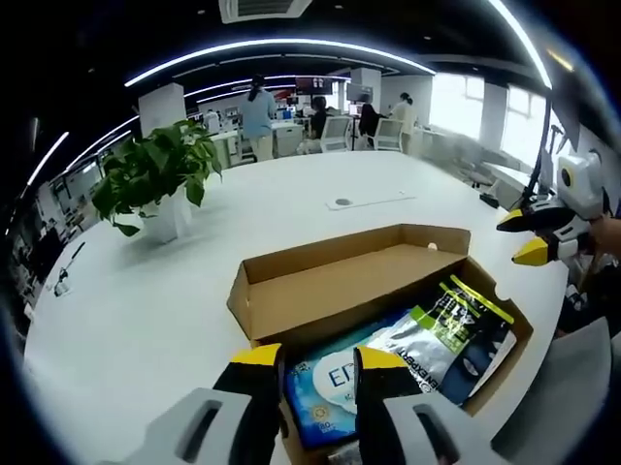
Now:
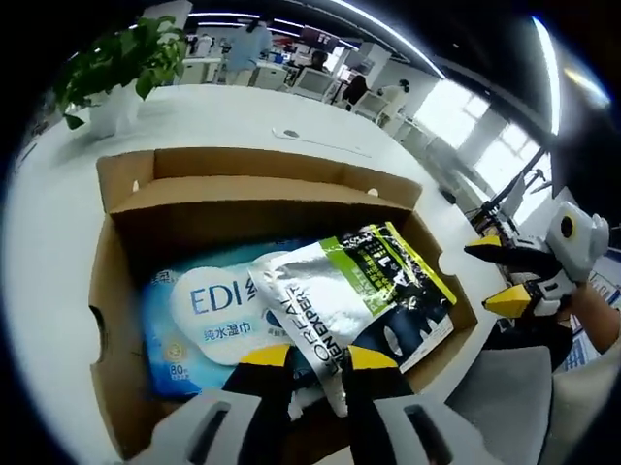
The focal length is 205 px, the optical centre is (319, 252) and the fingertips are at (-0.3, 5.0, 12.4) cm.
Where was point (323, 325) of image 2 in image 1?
[424, 370]
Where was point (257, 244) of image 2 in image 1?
[364, 326]
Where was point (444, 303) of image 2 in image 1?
[504, 325]
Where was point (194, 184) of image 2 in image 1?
[288, 287]
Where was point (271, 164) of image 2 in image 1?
[342, 248]
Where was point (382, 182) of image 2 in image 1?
[438, 235]
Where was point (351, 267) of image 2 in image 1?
[434, 324]
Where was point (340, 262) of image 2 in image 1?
[425, 323]
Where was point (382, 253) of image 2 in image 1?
[453, 304]
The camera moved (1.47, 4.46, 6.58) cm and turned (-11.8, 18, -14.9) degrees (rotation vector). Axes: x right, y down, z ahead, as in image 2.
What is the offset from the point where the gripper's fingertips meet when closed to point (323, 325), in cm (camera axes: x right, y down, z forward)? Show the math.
In image 1: (424, 370)
Lens distortion: too large to triangulate
Estimated depth: about 12.6 cm
Right of the camera: about 0.2 cm
Down from the camera: about 4.7 cm
From the fingertips = (right, down, depth) - fingertips = (0.2, 4.7, 12.6) - (-0.3, 5.0, 12.4) = (0.5, -0.3, 0.2) cm
If I closed now, would that point be between the fingertips? yes
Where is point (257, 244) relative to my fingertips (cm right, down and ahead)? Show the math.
In image 1: (364, 326)
Lens distortion: too large to triangulate
Estimated depth: about 15.7 cm
Right of the camera: about -4.9 cm
Down from the camera: about -0.6 cm
From the fingertips = (right, down, depth) - fingertips = (-4.9, -0.6, 15.7) - (-0.3, 5.0, 12.4) = (-4.6, -5.6, 3.3) cm
If I closed now, would that point be between the fingertips? no
